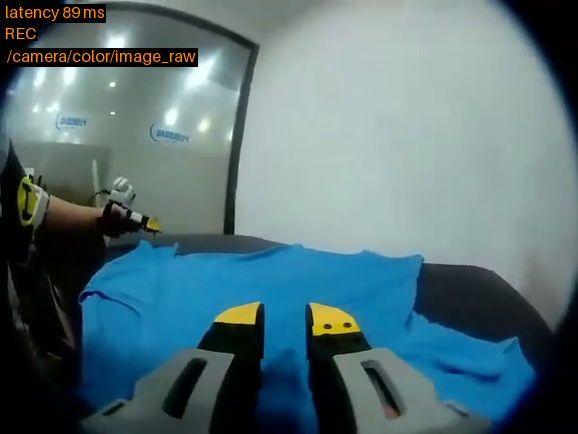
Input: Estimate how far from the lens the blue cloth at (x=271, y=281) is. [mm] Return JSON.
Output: {"result_mm": 306}
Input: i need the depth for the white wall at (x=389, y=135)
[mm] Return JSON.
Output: {"result_mm": 548}
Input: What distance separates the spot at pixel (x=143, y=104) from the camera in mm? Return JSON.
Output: {"result_mm": 683}
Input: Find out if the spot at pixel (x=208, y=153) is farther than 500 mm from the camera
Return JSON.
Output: {"result": true}
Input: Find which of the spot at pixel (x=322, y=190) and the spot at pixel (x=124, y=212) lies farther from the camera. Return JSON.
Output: {"result": "spot at pixel (x=322, y=190)"}
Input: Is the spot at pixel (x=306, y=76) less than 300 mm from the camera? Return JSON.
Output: {"result": false}
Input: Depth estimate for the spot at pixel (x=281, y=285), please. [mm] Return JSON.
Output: {"result_mm": 292}
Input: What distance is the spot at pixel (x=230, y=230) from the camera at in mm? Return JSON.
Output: {"result_mm": 1151}
